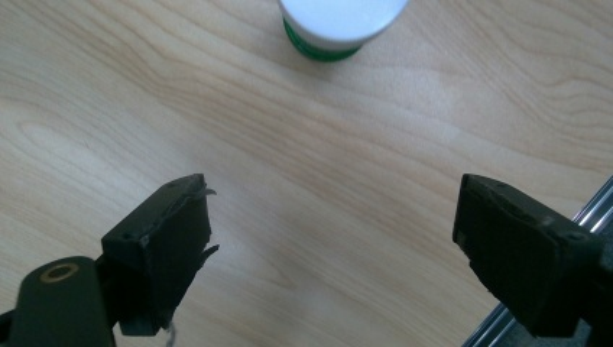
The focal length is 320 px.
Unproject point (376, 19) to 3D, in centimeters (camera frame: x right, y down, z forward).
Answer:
(2.0, -4.2, 8.6)

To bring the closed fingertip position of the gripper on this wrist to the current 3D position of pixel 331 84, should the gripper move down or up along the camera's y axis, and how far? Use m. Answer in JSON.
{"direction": "up", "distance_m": 0.047}

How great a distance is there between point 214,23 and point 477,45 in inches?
4.57

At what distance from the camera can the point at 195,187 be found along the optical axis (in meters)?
0.089

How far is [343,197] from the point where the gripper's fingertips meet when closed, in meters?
0.043

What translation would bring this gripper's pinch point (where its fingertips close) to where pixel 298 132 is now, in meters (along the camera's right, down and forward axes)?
(-0.012, -0.026, 0.034)

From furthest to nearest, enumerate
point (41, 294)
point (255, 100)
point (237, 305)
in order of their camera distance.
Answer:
point (237, 305)
point (255, 100)
point (41, 294)

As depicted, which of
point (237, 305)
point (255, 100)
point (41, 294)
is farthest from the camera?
point (237, 305)

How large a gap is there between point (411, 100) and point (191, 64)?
0.100 m

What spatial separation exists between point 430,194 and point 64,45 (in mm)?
181

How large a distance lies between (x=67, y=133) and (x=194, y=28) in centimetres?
7.8

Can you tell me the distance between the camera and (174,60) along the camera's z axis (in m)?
0.139

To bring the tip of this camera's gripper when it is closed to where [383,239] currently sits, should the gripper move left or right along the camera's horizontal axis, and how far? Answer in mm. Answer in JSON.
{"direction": "right", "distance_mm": 31}

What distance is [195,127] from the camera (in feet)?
0.479

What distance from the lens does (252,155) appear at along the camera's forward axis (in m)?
0.149

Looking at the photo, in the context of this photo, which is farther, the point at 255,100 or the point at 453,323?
the point at 453,323

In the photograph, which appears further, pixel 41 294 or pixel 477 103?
pixel 477 103

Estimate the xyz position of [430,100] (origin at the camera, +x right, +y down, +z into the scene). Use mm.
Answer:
(57, -33, 144)

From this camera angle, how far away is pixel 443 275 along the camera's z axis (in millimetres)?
164

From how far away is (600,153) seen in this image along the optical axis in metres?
0.150

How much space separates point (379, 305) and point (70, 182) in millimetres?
169

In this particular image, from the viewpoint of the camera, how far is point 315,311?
0.169 meters

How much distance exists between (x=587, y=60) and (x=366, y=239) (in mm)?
129

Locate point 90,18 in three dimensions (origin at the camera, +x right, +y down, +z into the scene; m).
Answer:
(-0.093, -0.067, 0.135)

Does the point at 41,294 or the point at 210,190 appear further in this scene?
the point at 210,190

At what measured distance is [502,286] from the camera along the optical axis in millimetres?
76

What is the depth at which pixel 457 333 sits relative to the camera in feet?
0.566
